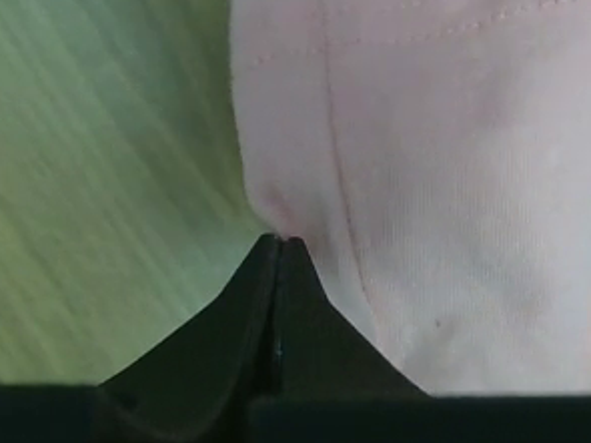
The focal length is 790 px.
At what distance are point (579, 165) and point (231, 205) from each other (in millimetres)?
77

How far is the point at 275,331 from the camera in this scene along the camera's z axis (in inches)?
3.92

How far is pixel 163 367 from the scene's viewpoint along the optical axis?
0.088 meters

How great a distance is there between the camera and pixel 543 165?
0.166 meters

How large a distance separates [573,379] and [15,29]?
0.493 ft

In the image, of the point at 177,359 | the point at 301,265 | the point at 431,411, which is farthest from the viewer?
the point at 301,265

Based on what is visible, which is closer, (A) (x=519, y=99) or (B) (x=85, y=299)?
(A) (x=519, y=99)

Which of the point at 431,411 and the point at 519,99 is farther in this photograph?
the point at 519,99

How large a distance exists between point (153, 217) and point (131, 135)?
0.064ft

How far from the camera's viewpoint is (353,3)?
0.161 metres

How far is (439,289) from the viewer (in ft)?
0.576

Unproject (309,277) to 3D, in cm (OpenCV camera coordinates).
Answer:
(0.2, 0.8, 12.3)

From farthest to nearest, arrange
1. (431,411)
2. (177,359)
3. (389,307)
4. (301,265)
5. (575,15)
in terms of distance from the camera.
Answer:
1. (389,307)
2. (575,15)
3. (301,265)
4. (177,359)
5. (431,411)

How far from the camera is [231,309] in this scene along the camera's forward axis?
0.107 meters

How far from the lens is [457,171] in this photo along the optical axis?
16.7 cm

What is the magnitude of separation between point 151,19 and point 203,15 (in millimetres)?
11

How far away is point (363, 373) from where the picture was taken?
0.085 metres

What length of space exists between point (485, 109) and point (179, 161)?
0.067 metres

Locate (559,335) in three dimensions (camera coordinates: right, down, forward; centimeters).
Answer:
(6.1, 2.6, 18.2)

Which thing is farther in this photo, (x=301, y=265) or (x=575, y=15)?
(x=575, y=15)

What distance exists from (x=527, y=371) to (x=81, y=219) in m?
0.109

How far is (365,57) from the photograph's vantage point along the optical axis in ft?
0.540

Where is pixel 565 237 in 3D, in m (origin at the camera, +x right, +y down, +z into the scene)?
(0.060, 0.003, 0.173)
